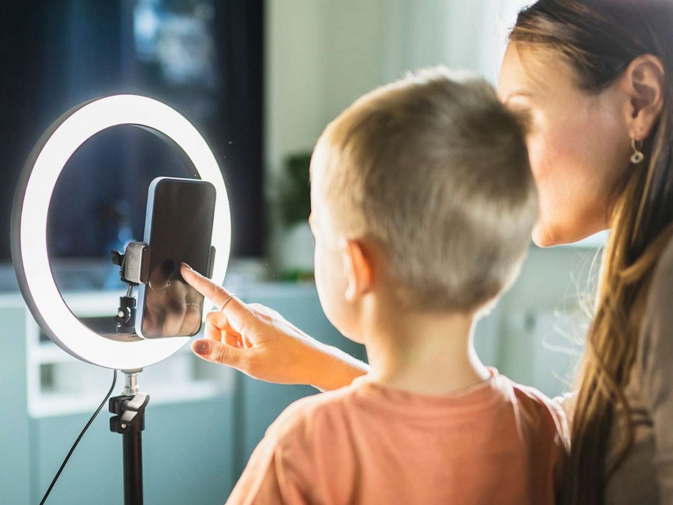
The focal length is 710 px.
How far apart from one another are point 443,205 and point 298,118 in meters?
2.47

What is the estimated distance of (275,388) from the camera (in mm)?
2404

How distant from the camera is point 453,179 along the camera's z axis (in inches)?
22.4

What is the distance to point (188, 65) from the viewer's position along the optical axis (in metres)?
2.63

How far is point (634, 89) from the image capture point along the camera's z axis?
720mm

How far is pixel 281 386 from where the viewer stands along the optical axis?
2.42 metres

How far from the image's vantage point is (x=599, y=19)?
73 cm

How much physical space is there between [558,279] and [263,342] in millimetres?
1870

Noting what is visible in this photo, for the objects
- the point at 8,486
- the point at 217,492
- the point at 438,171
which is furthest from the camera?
the point at 217,492

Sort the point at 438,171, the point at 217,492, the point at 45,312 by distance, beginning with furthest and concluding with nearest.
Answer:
the point at 217,492, the point at 45,312, the point at 438,171

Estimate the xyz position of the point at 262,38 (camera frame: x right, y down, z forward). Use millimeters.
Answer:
(-291, -843, 2822)

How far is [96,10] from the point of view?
2.37 metres

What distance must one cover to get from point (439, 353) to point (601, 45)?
37 centimetres

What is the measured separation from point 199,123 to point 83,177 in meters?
0.49

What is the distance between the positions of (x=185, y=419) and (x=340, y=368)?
1.49 metres

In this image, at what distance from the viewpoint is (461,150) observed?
0.57 meters

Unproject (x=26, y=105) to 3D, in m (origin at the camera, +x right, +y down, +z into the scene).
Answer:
(-0.96, -0.45, 2.23)

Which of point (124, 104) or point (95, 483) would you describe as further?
point (95, 483)

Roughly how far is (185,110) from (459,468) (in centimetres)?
222

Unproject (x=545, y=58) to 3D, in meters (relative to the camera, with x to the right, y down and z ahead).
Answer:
(0.23, -0.21, 0.77)

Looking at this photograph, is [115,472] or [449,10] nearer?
[115,472]

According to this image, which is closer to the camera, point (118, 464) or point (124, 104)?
point (124, 104)

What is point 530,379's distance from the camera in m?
2.42
